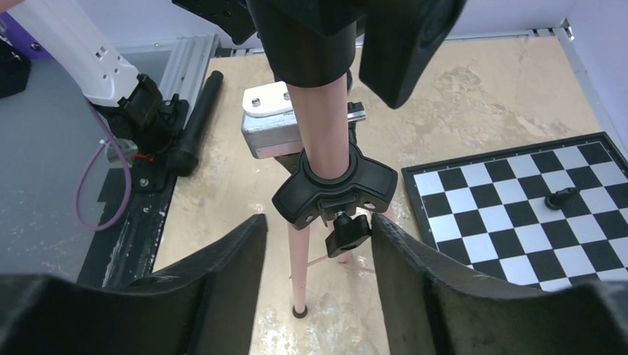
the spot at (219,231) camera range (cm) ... 50
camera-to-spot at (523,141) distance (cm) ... 52
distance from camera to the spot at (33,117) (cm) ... 65
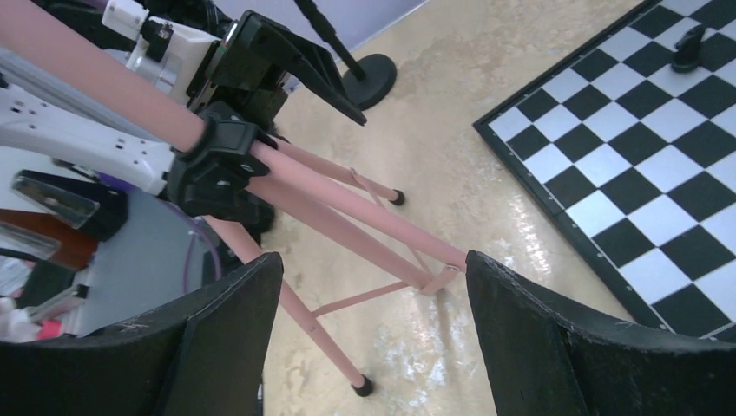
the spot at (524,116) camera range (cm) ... 43
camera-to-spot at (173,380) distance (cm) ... 7
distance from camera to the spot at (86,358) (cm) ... 5
